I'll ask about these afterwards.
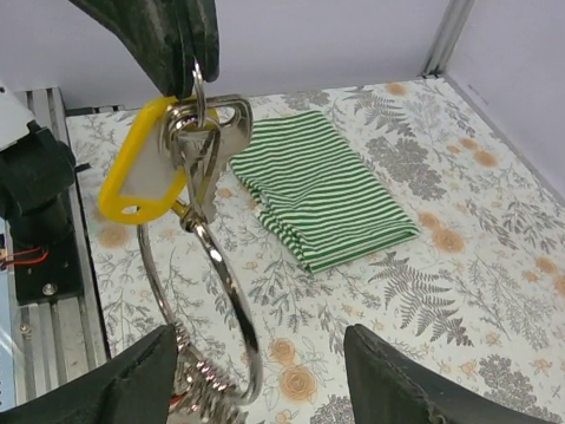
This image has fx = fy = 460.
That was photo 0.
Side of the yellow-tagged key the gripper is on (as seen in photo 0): right
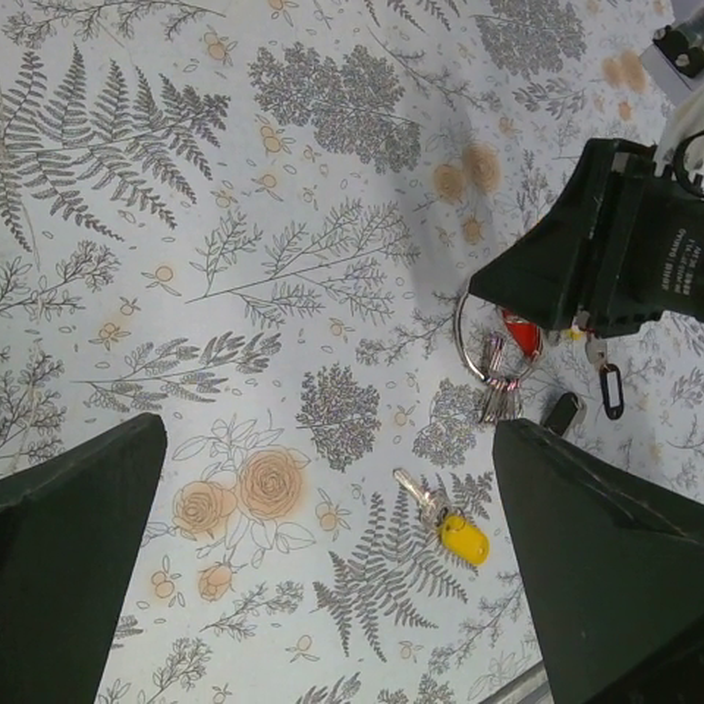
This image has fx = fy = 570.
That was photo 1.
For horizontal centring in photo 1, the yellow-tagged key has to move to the left.
